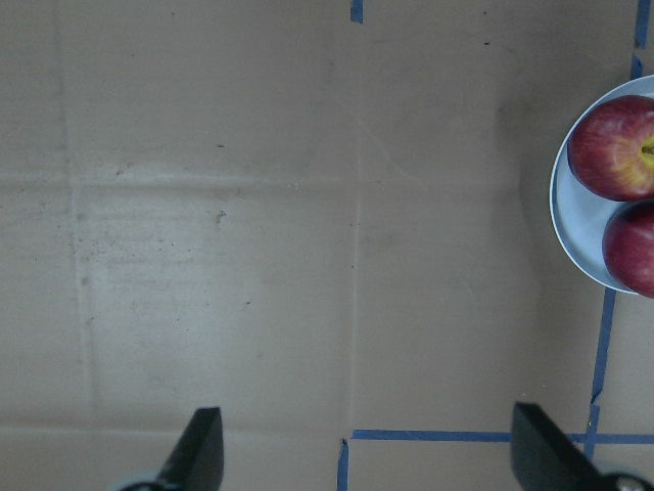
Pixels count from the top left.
<question>Say right or left: where is the plate near [582, 214] relative to the gripper jaws in the photo?</question>
<answer>right</answer>
<question>To line up with the apple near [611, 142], does the gripper go right or left?</question>
<answer>right</answer>
